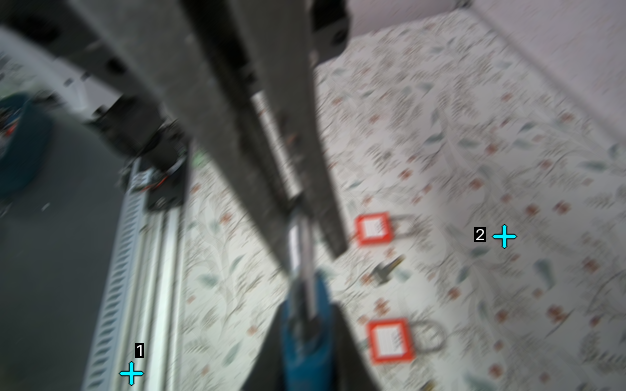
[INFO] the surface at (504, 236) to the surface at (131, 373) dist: 53.3 cm
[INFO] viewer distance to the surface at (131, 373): 28.8 cm
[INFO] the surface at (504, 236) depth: 30.6 cm
